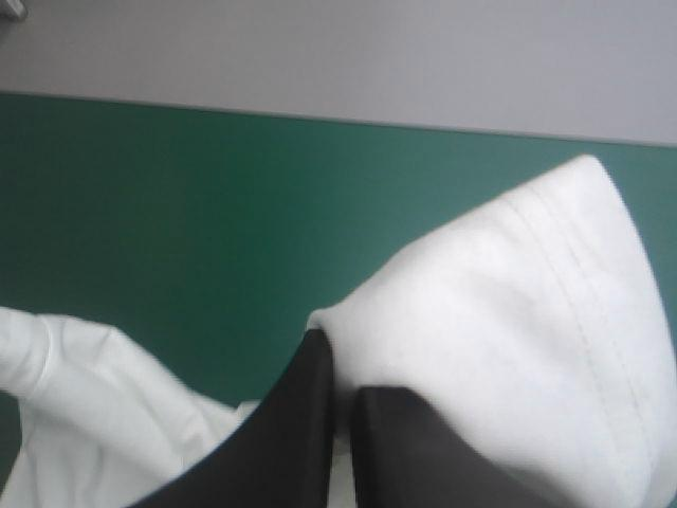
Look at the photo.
direct distance the surface at <342, 60>–the surface at <77, 245>: 128.6 cm
the surface at <321, 203> camera range: 52.4 cm
depth of the surface at <342, 60>: 166.1 cm
nearer item, the surface at <126, 118> vs the surface at <227, 298>: The surface at <227, 298>
depth at the surface at <77, 245>: 53.2 cm
the surface at <524, 168> camera range: 51.8 cm
distance camera to the surface at <493, 69>: 138.4 cm
